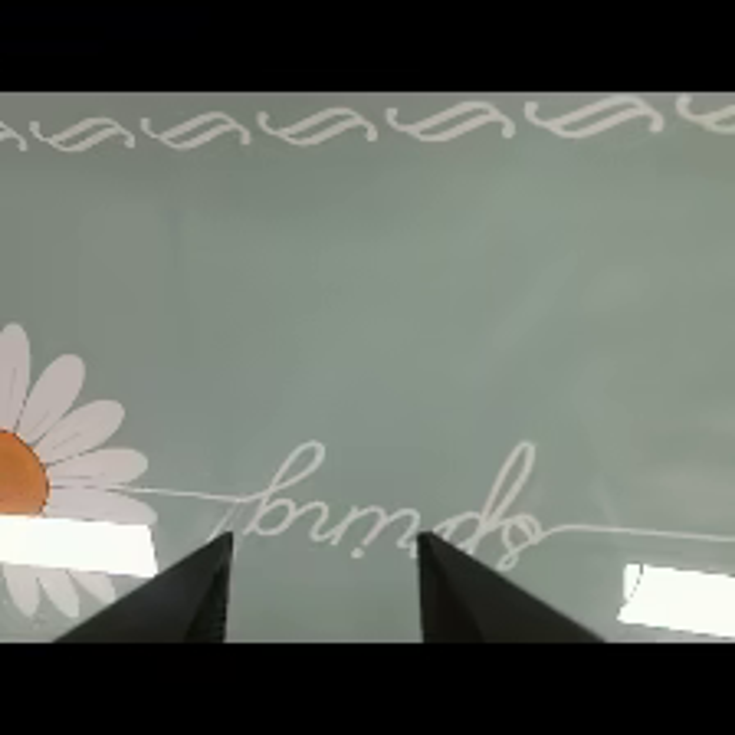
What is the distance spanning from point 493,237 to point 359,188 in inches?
1.60

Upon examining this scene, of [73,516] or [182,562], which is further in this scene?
[73,516]

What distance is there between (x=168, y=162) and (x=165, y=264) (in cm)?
3.1

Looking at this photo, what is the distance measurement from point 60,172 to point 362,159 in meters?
0.10

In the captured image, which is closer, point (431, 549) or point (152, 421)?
point (431, 549)

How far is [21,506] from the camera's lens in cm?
28.9

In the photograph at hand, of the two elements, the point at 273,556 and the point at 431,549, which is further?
the point at 273,556

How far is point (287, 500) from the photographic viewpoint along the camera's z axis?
258 mm

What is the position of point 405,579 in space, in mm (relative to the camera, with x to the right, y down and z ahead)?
(30, 58, 259)

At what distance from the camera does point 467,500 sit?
242mm

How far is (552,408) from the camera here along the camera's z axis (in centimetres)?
22.5

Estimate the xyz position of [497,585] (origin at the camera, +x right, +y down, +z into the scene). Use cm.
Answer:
(3.8, 3.7, 15.9)

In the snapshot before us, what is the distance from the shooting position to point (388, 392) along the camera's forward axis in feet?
0.77

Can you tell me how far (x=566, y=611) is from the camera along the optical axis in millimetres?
248

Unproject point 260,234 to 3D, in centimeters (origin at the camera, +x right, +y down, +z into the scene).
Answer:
(-1.8, -5.3, 22.8)

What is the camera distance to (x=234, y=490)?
263 mm

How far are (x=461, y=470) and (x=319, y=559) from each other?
0.06 metres

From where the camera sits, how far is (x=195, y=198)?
0.23 m

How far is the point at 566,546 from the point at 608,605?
2.5cm

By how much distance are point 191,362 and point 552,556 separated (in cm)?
13.3

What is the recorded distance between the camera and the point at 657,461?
0.22 m
